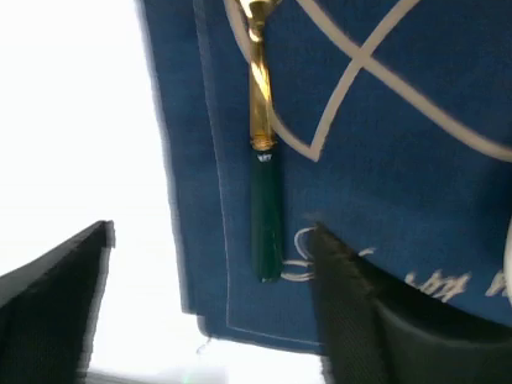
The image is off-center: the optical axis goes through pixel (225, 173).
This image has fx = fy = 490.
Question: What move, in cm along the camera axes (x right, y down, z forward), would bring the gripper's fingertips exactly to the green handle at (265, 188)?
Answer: (2.3, -1.0, 5.9)

